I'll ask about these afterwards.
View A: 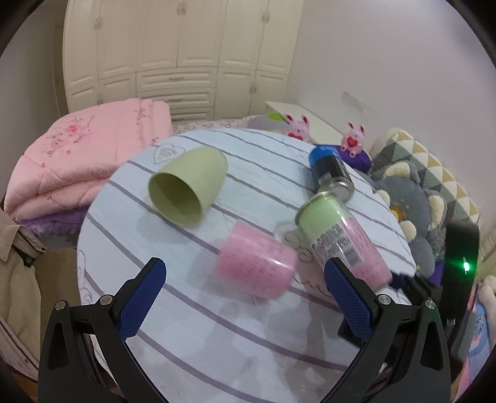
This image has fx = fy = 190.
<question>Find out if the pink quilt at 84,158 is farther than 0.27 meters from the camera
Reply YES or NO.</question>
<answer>YES</answer>
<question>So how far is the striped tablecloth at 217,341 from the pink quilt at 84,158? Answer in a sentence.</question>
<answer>The striped tablecloth at 217,341 and the pink quilt at 84,158 are 0.776 meters apart.</answer>
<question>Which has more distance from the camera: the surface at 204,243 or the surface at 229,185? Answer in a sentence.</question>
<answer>From the camera's viewpoint, the farther of the surface at 229,185 and the surface at 204,243 is the surface at 229,185.</answer>
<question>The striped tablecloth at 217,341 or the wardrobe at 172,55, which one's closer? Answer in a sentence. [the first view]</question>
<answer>Weighing the wardrobe at 172,55 against the striped tablecloth at 217,341 for camera distance, the nearer is the striped tablecloth.</answer>
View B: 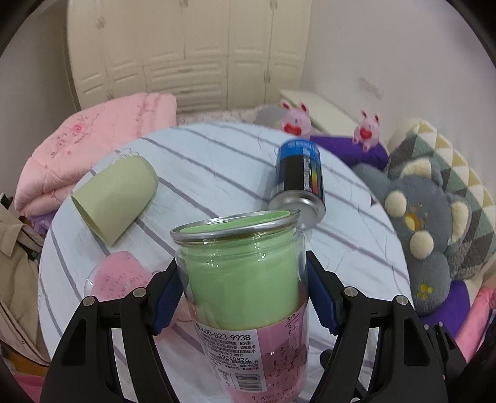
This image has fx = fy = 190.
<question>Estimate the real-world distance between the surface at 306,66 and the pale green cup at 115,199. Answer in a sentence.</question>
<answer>The real-world distance between the surface at 306,66 and the pale green cup at 115,199 is approximately 2.038 meters.</answer>
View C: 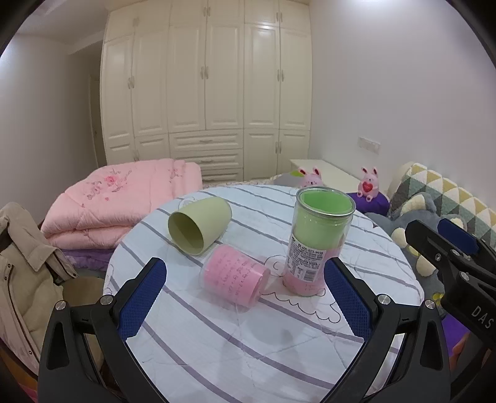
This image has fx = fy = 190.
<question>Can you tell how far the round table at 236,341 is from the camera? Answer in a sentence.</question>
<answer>The round table at 236,341 sits 0.169 meters from the camera.</answer>
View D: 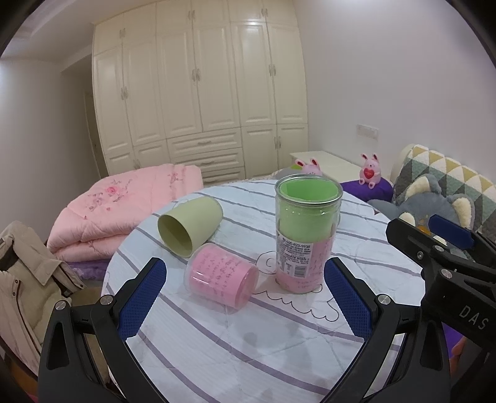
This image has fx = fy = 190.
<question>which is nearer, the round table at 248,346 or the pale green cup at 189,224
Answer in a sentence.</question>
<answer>Checking the round table at 248,346 against the pale green cup at 189,224, the one with less depth is the round table.</answer>
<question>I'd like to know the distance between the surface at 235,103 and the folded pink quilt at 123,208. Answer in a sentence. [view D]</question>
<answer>From the surface at 235,103 to the folded pink quilt at 123,208 it is 1.499 meters.</answer>
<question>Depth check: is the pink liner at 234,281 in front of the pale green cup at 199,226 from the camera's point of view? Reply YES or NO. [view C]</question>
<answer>YES</answer>
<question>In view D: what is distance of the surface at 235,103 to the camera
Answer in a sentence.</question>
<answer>The surface at 235,103 sits 1.759 meters from the camera.</answer>
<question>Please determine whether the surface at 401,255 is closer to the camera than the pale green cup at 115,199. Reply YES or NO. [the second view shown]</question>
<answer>NO</answer>
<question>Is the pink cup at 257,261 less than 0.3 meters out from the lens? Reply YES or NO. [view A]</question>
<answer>YES</answer>
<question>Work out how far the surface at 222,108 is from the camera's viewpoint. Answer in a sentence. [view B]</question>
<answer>The surface at 222,108 has a depth from the camera of 1.771 meters.</answer>
